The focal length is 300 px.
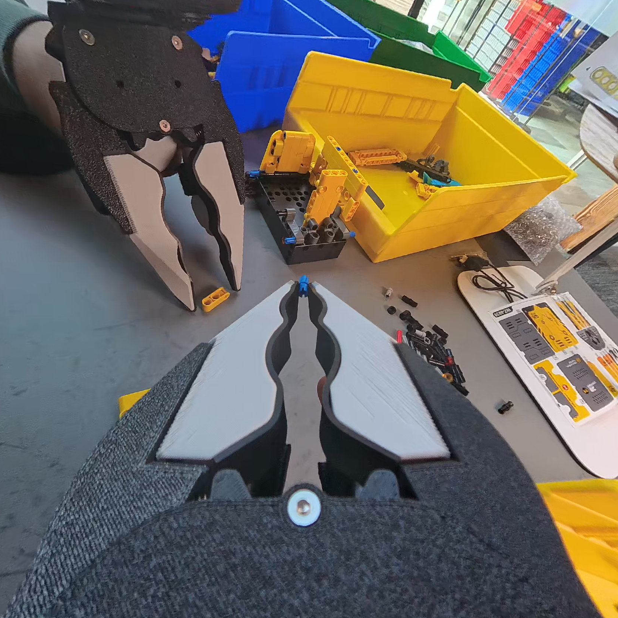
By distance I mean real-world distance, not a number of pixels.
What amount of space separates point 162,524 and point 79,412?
0.157m

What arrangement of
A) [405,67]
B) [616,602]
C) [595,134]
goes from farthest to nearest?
[405,67] → [595,134] → [616,602]

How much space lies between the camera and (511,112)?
156.26 inches

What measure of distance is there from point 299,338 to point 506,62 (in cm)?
553.4

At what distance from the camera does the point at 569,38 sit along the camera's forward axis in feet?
11.016

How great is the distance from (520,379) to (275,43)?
1.352 ft

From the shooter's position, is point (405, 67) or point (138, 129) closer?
point (138, 129)

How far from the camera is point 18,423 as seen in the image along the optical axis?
15.3 centimetres

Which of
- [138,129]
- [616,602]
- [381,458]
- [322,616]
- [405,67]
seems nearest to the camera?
[322,616]

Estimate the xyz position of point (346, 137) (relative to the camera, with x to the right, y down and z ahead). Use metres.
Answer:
(0.049, -0.228, 0.405)

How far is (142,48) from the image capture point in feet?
0.515

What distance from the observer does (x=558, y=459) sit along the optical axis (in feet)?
0.825

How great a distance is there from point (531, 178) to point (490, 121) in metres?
0.105

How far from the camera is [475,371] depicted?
0.910ft

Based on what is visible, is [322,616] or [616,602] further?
[616,602]

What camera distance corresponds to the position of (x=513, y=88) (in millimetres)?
3936

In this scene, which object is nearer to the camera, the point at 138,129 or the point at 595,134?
the point at 138,129

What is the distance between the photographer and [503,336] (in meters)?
0.311

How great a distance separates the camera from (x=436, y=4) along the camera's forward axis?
169.47 inches

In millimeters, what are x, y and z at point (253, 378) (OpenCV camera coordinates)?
(-15, 19, 82)

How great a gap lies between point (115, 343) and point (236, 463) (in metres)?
0.167

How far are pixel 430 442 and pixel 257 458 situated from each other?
0.039 metres

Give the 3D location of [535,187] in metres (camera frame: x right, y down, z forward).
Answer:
(0.248, -0.132, 0.333)
